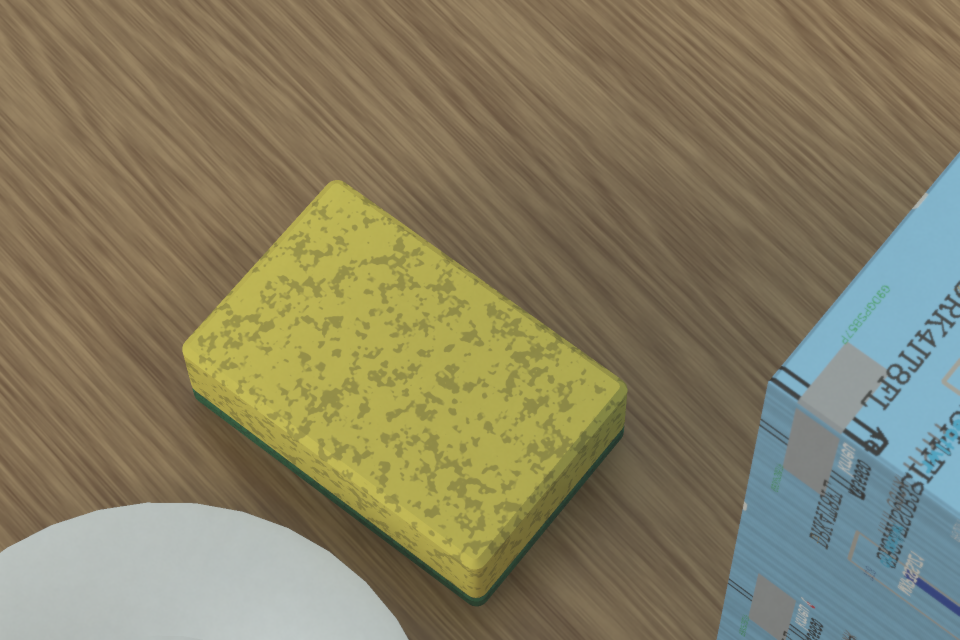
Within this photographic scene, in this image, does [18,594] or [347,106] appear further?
[347,106]

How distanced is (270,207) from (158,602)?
11.9 cm

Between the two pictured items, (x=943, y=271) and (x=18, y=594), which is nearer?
(x=943, y=271)

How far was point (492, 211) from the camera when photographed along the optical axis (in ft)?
2.609

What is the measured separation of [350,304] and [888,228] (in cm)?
15.2

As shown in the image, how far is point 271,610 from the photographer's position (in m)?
0.738

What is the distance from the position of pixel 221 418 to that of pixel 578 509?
0.098m

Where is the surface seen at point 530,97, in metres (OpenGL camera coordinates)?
(0.014, 0.062, -0.809)

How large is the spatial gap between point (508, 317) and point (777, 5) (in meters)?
0.138

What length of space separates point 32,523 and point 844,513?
0.263 m

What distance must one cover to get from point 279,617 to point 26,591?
0.065 m

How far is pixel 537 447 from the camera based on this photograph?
2.403 ft

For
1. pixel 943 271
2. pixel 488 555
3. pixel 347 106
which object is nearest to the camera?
pixel 943 271

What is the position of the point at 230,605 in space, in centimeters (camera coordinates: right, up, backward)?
(-6.4, -7.3, -74.0)

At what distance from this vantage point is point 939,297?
21.95 inches

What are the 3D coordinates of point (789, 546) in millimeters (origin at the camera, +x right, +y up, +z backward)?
(65, -48, -613)

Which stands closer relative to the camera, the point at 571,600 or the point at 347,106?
the point at 571,600

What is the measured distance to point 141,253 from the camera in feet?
2.596

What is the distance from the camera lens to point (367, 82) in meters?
0.812

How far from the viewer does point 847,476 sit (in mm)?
561

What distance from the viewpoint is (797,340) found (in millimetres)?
778

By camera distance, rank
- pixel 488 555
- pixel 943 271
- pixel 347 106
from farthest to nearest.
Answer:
pixel 347 106, pixel 488 555, pixel 943 271

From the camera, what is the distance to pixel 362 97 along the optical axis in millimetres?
810
